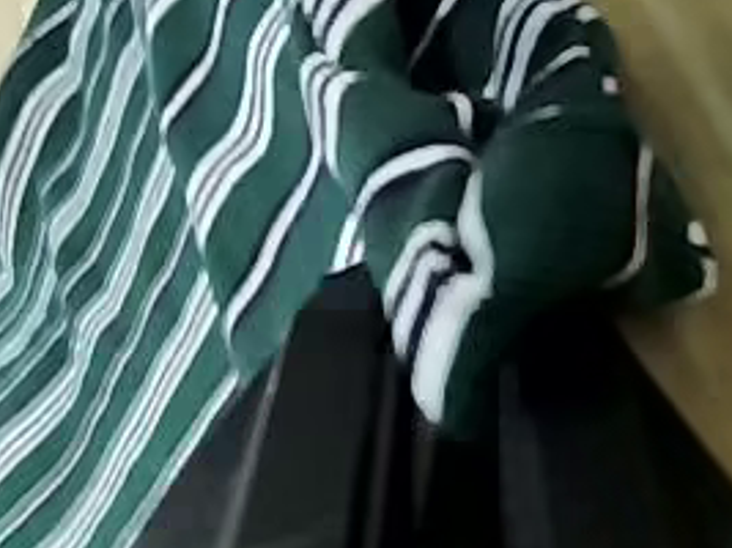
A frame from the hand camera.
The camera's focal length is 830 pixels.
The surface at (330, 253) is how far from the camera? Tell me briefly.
About 124 mm from the camera.
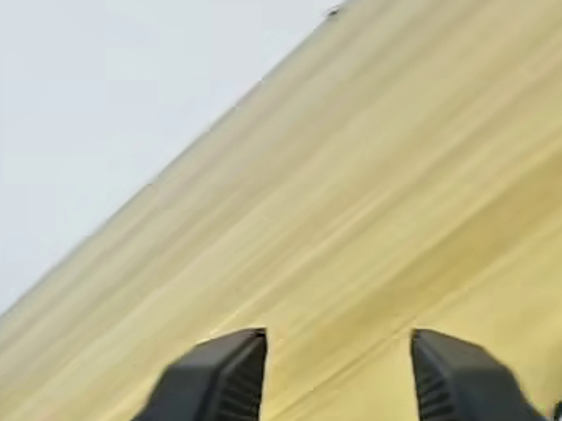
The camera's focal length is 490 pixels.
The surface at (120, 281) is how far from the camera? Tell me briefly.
About 518 mm from the camera.
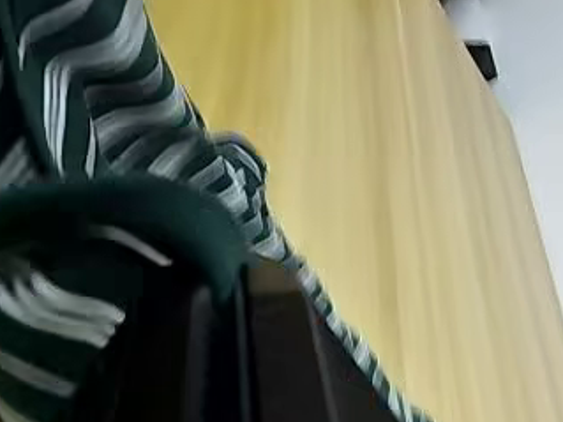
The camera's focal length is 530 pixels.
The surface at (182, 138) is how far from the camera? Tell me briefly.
About 224 mm from the camera.
